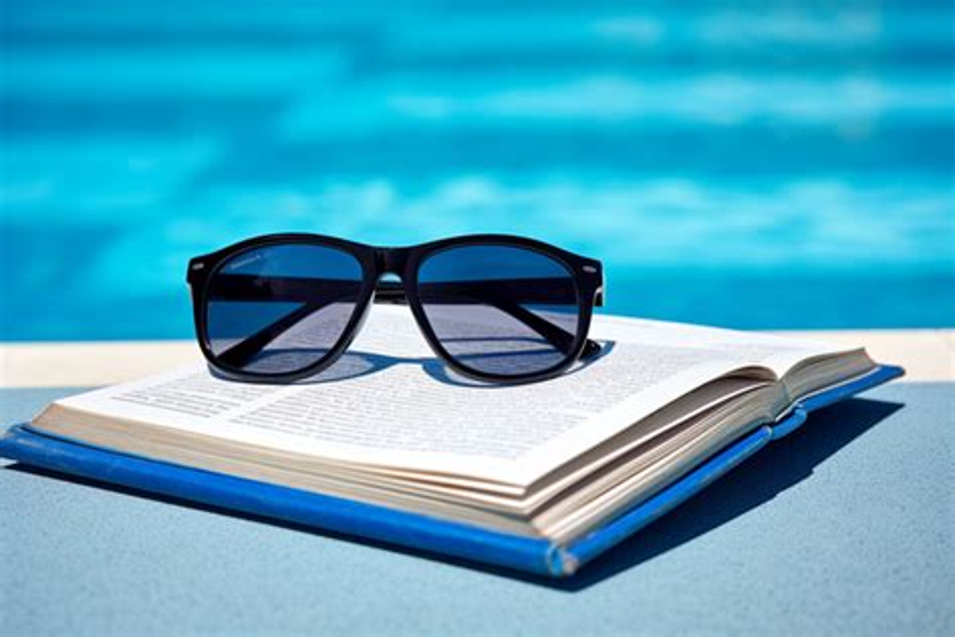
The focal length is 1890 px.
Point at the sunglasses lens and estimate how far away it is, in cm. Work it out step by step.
Position in the image: (500, 309)
Opposite edges: (418, 279), (581, 337)
Apparent size = √((581 - 418)² + (337 - 279)²) = 173 px
Physical size ≈ 6.2 cm
Depth = focal length × physical size / apparent size = 1890 × 6.2 / 173 = 67.7 cm
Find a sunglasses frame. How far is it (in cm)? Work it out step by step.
Position in the image: (395, 293)
Opposite edges: (194, 297), (601, 297)
Apparent size = 601 - 194 = 407 px
Physical size ≈ 14.7 cm
Depth = focal length × physical size / apparent size = 1890 × 14.7 / 407 = 68.3 cm
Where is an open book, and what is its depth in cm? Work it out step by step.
Position in the image: (472, 422)
Opposite edges: (37, 428), (871, 367)
Apparent size = √((871 - 37)² + (428 - 367)²) = 836 px
Physical size ≈ 25.7 cm
Depth = focal length × physical size / apparent size = 1890 × 25.7 / 836 = 58.1 cm
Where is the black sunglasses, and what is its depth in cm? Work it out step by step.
Position in the image: (438, 283)
Opposite edges: (196, 303), (599, 303)
Apparent size = 599 - 196 = 403 px
Physical size ≈ 14.4 cm
Depth = focal length × physical size / apparent size = 1890 × 14.4 / 403 = 67.5 cm
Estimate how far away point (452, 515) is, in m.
0.531
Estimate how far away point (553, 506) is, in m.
0.525
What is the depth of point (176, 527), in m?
0.566
